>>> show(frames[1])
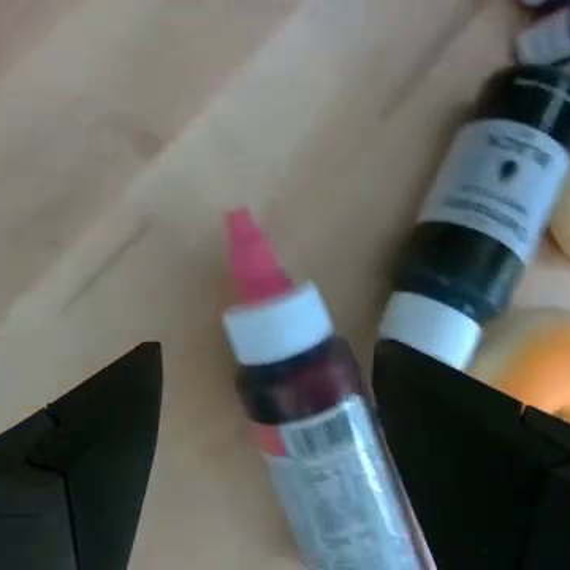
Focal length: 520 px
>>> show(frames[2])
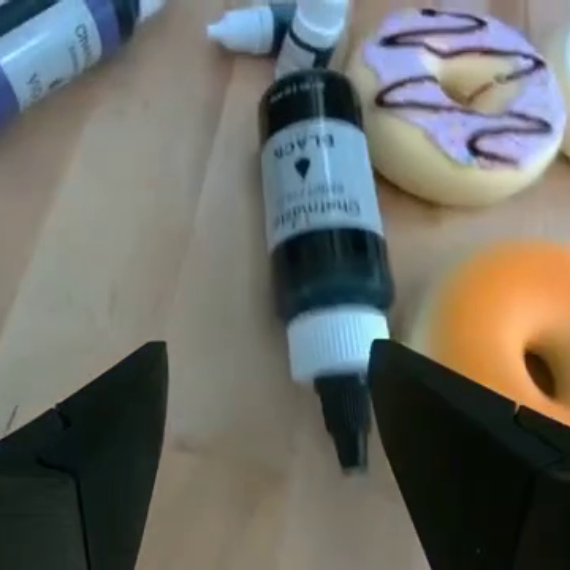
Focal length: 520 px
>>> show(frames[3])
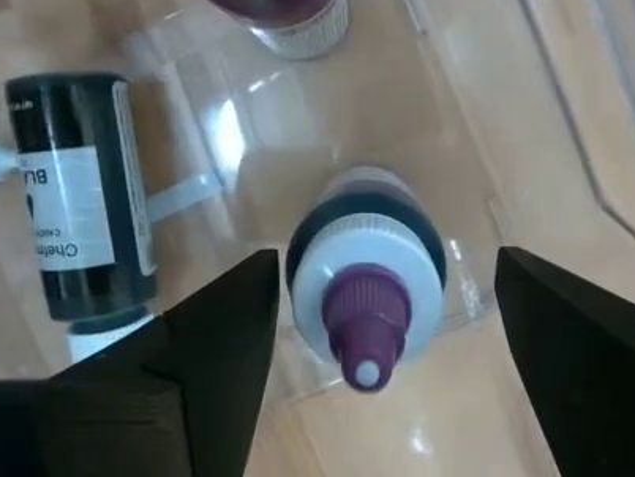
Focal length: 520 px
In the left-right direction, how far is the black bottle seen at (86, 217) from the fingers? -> Around 9 centimetres to the left.
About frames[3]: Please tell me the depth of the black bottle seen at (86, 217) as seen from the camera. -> About 16 centimetres from the camera.
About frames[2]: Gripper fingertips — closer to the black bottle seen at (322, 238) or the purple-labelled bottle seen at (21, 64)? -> The black bottle is nearer.
